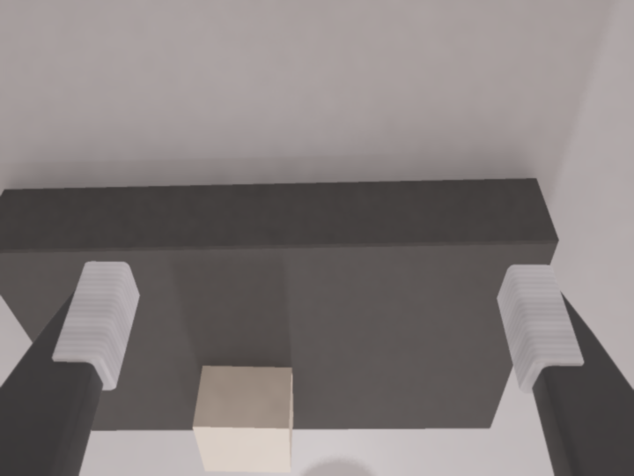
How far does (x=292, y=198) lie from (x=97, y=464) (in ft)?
0.903

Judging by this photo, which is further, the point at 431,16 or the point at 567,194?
the point at 567,194

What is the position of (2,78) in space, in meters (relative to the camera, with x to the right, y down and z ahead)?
(-0.096, -0.049, 0.183)

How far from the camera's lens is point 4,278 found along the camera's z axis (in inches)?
8.01

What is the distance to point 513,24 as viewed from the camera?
0.554ft

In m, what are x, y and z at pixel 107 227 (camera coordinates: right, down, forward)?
(-0.069, -0.003, 0.199)

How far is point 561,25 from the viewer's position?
0.169 metres

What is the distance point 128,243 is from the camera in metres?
0.194

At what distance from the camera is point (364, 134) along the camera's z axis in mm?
197

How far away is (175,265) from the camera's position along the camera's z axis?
19.8 cm

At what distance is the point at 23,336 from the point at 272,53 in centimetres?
19.3

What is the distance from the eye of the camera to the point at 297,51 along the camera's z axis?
176 mm

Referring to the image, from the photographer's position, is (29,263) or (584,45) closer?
(584,45)

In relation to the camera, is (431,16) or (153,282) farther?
(153,282)

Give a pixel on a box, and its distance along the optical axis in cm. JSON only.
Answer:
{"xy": [292, 291], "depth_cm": 20.7}

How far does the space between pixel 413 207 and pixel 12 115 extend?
0.437 feet

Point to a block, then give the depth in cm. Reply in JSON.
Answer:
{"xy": [245, 419], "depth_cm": 22.6}

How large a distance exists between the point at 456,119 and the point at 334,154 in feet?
0.136

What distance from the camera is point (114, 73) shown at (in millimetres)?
182
